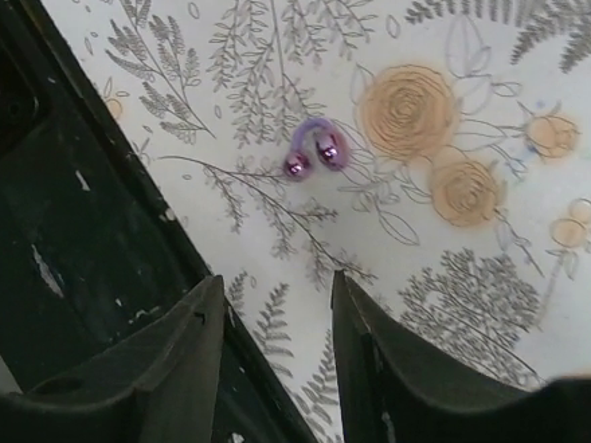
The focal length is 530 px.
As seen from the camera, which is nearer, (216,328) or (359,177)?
(216,328)

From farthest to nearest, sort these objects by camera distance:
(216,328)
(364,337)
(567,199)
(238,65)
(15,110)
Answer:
1. (15,110)
2. (238,65)
3. (567,199)
4. (216,328)
5. (364,337)

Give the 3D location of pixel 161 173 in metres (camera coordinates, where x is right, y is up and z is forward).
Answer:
(-0.063, 0.023, 0.249)

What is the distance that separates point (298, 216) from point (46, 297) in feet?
0.470

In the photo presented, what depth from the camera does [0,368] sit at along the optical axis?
28.5 cm

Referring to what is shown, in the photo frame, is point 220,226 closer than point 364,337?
No

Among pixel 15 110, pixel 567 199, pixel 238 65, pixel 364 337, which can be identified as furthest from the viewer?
pixel 15 110

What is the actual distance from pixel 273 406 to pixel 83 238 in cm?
12.7

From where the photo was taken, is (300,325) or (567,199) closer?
(567,199)

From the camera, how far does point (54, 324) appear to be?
10.74 inches

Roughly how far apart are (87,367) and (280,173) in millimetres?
160

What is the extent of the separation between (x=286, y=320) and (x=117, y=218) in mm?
99

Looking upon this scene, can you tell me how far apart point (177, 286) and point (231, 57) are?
112 millimetres

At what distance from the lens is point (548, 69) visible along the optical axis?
207mm

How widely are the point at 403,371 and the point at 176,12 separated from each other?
0.210 metres

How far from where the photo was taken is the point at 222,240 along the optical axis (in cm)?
24.5

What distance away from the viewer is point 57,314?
0.272 m

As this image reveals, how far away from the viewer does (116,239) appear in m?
0.263

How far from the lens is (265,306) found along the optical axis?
24.4 cm

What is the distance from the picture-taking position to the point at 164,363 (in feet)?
0.279

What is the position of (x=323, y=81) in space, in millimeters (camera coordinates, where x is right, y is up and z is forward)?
(12, 60, 227)

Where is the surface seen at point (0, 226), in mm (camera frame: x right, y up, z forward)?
(-157, -2, 275)

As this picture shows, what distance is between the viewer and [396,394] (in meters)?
0.072
